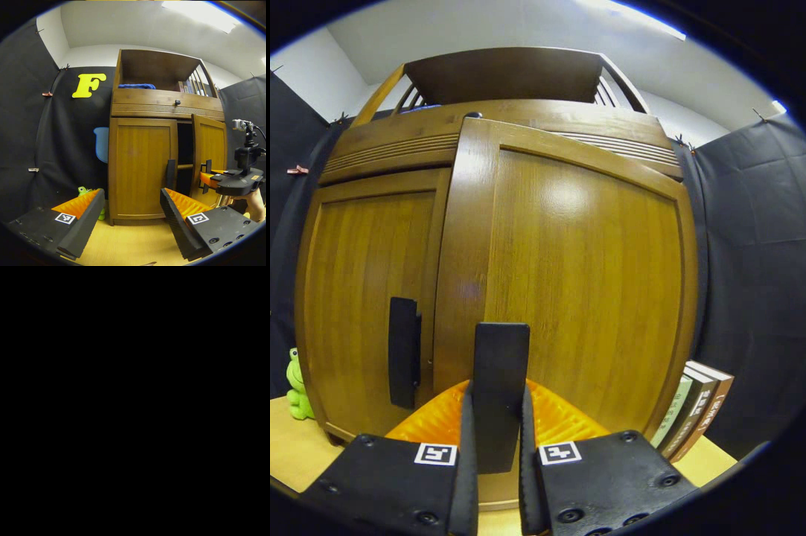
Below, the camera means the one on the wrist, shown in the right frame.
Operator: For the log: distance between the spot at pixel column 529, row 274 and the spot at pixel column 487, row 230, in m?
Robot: 0.051 metres
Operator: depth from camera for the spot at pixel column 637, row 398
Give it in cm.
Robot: 21.1 centimetres
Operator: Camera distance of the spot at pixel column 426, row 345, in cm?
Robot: 23.4 centimetres
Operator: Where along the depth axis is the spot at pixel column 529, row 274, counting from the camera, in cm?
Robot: 18.8 centimetres
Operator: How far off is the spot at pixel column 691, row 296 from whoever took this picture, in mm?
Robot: 237 millimetres
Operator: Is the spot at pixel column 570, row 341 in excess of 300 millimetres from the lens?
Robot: No
